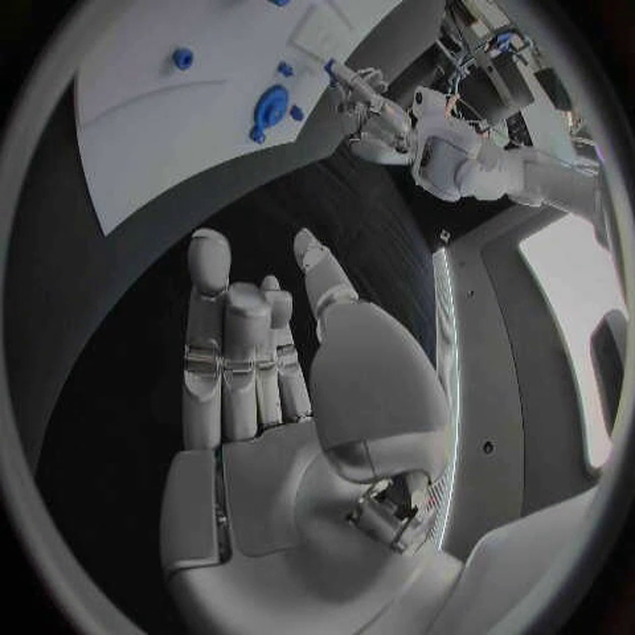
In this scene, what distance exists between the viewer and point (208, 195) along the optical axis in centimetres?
24.8

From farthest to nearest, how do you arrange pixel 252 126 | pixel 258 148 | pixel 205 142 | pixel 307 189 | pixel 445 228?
1. pixel 445 228
2. pixel 307 189
3. pixel 258 148
4. pixel 252 126
5. pixel 205 142

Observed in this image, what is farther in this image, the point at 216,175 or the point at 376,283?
the point at 376,283

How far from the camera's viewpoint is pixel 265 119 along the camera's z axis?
0.189 meters

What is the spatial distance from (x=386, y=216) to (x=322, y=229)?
104.1 centimetres

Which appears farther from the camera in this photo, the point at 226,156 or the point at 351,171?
the point at 351,171

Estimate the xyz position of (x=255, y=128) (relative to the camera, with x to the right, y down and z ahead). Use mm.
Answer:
(-83, -223, 199)

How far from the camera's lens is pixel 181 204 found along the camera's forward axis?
0.203 metres

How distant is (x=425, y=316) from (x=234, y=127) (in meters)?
1.781

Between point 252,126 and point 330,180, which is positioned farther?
point 330,180

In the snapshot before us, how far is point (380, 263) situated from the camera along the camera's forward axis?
4.075ft

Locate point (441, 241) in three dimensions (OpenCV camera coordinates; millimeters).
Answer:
(2096, -991, 2360)

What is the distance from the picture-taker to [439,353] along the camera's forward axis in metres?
1.361

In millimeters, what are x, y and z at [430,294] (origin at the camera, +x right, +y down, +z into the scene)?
(1352, -211, 1771)

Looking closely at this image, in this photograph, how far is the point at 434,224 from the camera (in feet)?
7.483

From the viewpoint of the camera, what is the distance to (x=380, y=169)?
2018mm

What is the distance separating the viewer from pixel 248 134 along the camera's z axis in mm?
203

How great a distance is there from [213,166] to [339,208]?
1.066 metres

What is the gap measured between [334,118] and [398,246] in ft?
4.621

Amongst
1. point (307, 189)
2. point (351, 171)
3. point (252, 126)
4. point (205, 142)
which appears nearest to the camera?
point (205, 142)

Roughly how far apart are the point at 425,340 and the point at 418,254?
3.190ft

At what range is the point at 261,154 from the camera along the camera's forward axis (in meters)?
0.287

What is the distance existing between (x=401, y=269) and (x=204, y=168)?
5.177 feet
